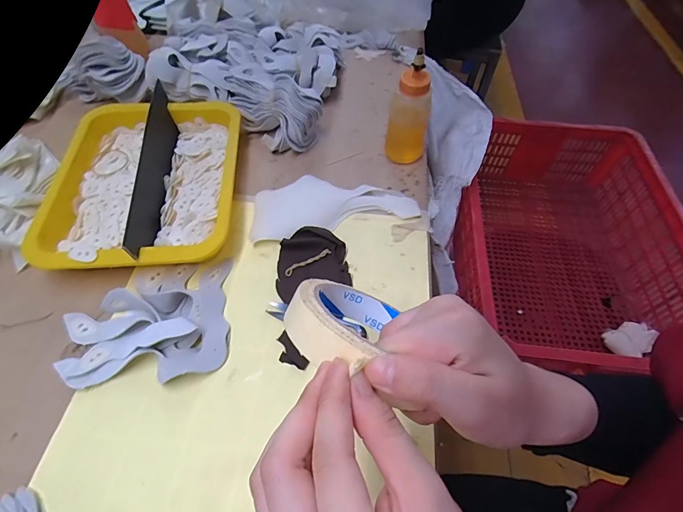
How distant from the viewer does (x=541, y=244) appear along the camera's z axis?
0.913 metres

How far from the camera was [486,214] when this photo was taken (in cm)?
96.0

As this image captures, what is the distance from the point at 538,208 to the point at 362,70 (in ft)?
2.103

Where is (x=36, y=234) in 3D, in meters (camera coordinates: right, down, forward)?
(-0.302, -0.022, 0.369)

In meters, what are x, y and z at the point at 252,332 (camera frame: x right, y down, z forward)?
(-0.087, 0.074, 0.362)

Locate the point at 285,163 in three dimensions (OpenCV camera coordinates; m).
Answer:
(-0.075, -0.124, 0.498)

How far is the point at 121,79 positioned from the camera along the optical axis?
0.510m

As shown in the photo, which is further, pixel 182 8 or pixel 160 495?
pixel 182 8

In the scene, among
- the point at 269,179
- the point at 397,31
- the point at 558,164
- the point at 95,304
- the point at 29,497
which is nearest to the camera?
the point at 29,497

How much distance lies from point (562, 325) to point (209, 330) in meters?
0.736

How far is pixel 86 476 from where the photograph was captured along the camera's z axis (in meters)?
0.293

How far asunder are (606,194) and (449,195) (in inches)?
20.45

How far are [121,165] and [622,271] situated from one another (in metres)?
1.016

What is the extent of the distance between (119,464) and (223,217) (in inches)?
9.49

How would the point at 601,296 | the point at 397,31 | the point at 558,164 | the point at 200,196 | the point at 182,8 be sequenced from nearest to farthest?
the point at 200,196 → the point at 182,8 → the point at 397,31 → the point at 601,296 → the point at 558,164

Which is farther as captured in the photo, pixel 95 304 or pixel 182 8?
pixel 182 8

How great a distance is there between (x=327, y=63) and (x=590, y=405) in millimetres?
509

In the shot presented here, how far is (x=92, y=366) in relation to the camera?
33.5cm

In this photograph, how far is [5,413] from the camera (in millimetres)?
315

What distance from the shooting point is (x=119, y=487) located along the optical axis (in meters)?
0.290

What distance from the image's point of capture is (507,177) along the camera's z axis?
1033 mm

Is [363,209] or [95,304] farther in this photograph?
[363,209]

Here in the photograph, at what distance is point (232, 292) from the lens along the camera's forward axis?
38.7 cm
